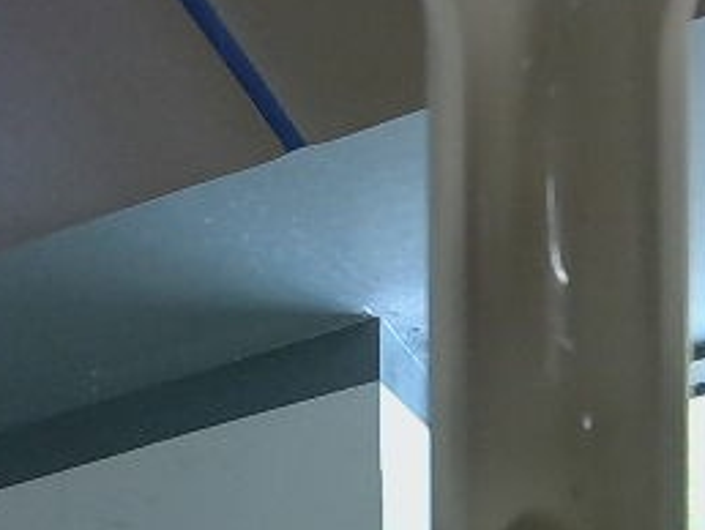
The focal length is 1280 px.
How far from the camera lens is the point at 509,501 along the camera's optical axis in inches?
5.67

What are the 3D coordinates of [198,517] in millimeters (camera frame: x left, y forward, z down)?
(233, 1953, 384)

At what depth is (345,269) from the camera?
1.887 meters

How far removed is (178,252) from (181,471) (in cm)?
38.1

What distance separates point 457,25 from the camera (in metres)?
0.152

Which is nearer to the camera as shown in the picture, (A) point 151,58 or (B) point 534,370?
(B) point 534,370

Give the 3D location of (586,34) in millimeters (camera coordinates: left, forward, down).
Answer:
(-27, 150, -27)

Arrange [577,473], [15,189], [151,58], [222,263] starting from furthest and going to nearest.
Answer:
[222,263] > [15,189] > [151,58] > [577,473]

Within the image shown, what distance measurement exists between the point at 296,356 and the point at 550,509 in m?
1.903

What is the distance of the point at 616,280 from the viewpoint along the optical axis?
14.5 cm

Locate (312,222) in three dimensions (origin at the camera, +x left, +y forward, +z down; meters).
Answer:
(0.054, 1.797, -0.058)

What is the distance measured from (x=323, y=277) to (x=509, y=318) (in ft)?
5.745

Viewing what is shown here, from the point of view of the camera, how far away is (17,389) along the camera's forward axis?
2108 millimetres

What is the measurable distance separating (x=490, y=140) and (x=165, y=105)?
42.8 centimetres

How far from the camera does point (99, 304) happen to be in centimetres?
193.5

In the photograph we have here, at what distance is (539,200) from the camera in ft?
0.484

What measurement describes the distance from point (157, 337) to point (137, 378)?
0.122 m

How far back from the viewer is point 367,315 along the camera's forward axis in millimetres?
1975

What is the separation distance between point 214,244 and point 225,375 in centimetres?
32.9

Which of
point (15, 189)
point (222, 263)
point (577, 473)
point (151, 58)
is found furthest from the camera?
point (222, 263)

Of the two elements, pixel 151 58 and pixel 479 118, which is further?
pixel 151 58

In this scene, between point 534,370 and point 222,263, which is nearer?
point 534,370

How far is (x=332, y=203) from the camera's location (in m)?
1.766
